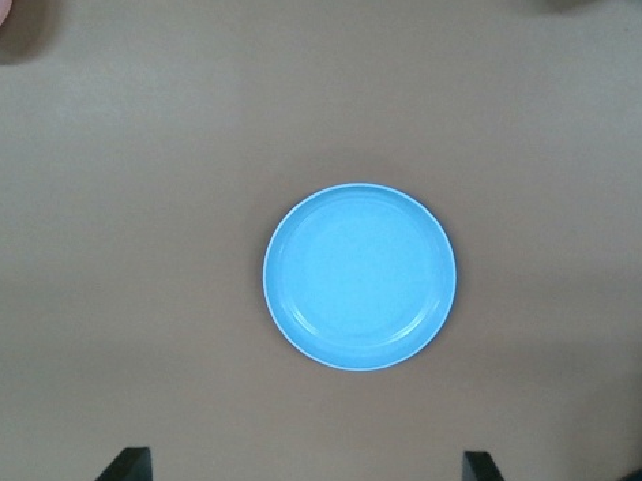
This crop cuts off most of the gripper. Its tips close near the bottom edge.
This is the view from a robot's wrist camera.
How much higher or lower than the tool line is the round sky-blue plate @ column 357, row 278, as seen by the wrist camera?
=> 0.6 centimetres up.
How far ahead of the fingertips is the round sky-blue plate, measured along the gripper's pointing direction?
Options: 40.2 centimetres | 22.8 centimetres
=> 40.2 centimetres
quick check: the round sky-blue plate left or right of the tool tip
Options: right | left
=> right
